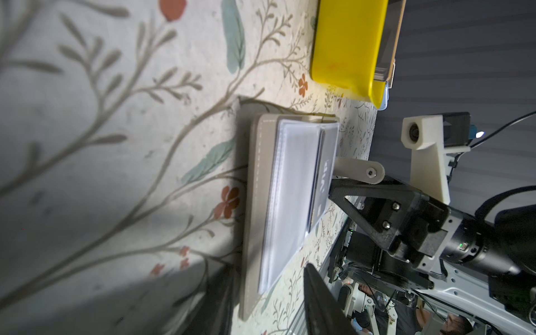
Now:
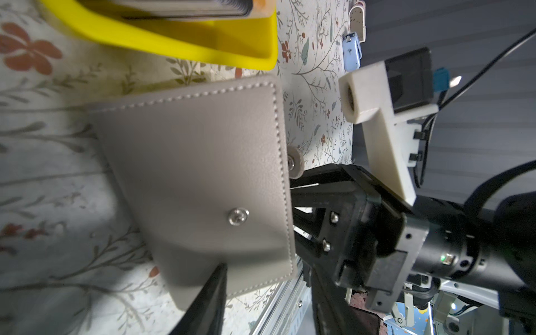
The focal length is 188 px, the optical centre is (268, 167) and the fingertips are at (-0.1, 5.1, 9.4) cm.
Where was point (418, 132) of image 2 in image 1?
[451, 162]
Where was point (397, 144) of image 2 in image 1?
[445, 165]
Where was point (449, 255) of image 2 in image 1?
[465, 244]
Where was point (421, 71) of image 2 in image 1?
[463, 126]
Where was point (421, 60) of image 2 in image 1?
[464, 119]
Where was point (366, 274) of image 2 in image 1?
[418, 243]
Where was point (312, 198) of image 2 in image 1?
[382, 191]
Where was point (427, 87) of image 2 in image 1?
[465, 135]
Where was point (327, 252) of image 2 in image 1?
[387, 229]
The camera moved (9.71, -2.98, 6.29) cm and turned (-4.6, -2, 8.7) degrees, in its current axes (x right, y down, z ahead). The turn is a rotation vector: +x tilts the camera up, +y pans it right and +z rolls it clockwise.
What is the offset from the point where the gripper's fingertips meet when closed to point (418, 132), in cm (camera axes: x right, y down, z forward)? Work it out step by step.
Same point in image 1: (451, 162)
Lens distortion: small
Corrected for the turn = (451, 162) rotated by (4.6, 2, -8.7) degrees = (462, 117)
Shift in x = 462 - 418 = 44 px
Pixels from centre = 462 - 268 = 194 px
Depth = (focal length * move right - pixels from centre * move ahead) / shift = (188 * 9.71 - 194 * 6.29) / 44 = (1825.48 - 1220.26) / 44 = 605.22 / 44 = 13.8 cm
Right of the camera: about 11.0 cm
Down from the camera: about -2.4 cm
Offset = (right, down, depth) - fingertips = (11.0, -2.4, 13.8) - (-0.1, 5.1, 9.4) = (11.1, -7.5, 4.4) cm
Between the fingers? no
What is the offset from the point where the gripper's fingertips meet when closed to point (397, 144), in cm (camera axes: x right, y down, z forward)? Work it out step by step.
Same point in image 1: (445, 165)
Lens distortion: small
Corrected for the turn = (445, 165) rotated by (4.6, 2, -8.7) degrees = (456, 121)
Shift in x = 456 - 397 = 59 px
Pixels from centre = 456 - 268 = 188 px
Depth = (focal length * move right - pixels from centre * move ahead) / shift = (188 * 9.71 - 188 * 6.29) / 59 = (1825.48 - 1182.52) / 59 = 642.96 / 59 = 10.9 cm
Right of the camera = (x - centre x) * depth / focal length = (397 - 268) * 10.9 / 188 = 7.5 cm
Down from the camera = (y - centre y) * depth / focal length = (144 - 167) * 10.9 / 188 = -1.3 cm
Offset = (right, down, depth) - fingertips = (7.5, -1.3, 10.9) - (-0.1, 5.1, 9.4) = (7.6, -6.4, 1.5) cm
Between the fingers? no
